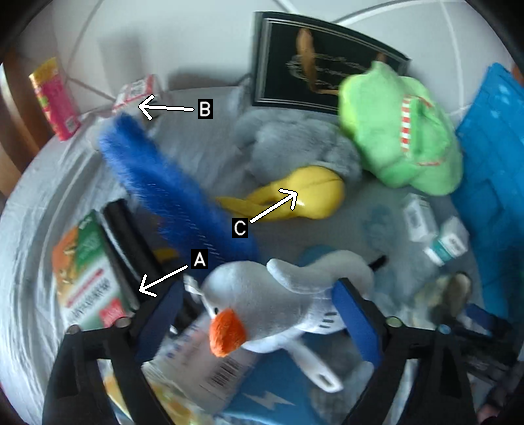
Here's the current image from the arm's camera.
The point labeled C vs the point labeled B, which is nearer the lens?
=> point labeled C
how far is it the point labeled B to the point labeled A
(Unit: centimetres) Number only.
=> 26.9
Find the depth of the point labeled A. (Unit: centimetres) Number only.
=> 13.2
